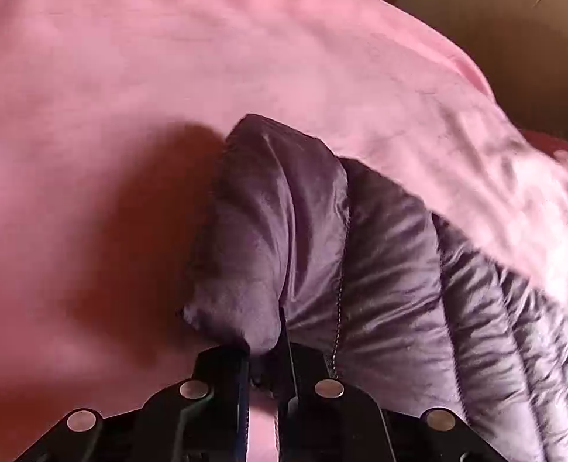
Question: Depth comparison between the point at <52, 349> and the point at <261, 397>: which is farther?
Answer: The point at <261, 397>

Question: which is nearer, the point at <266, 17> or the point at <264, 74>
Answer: The point at <264, 74>

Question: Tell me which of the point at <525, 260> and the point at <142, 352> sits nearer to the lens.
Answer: The point at <142, 352>

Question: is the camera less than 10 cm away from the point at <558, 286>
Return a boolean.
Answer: False

